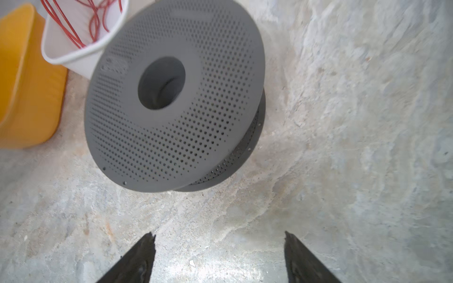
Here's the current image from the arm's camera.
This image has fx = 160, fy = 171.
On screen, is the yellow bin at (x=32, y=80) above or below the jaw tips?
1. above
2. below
1
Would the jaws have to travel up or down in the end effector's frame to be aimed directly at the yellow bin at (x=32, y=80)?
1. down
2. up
2
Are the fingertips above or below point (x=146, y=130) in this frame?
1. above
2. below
2
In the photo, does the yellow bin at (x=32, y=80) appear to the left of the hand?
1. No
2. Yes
2
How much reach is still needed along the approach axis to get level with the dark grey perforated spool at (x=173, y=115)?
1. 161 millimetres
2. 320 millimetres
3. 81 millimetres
3
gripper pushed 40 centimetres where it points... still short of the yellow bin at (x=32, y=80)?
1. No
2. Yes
1
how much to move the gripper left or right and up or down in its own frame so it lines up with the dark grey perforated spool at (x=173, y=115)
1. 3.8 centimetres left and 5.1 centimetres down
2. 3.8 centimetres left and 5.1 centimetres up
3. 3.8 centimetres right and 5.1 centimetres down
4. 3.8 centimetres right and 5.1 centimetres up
2
